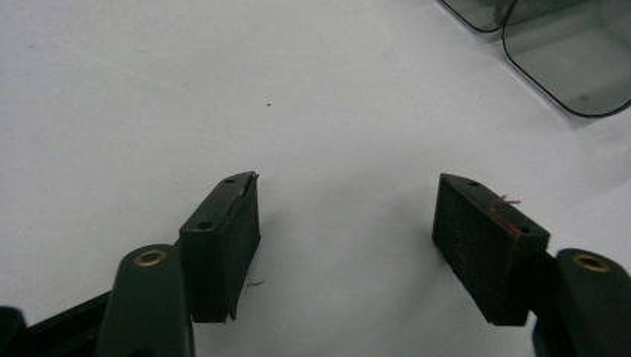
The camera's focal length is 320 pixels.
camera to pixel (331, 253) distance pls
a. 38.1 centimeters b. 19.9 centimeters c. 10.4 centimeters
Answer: c
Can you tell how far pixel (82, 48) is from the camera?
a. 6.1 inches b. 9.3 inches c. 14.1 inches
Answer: a
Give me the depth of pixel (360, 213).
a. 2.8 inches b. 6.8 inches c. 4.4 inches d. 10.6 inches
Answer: c
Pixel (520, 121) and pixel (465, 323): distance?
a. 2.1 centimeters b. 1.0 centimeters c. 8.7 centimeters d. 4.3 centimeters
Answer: c
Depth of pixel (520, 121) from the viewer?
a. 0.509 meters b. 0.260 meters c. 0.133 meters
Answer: c
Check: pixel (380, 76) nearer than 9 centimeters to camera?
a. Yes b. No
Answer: b
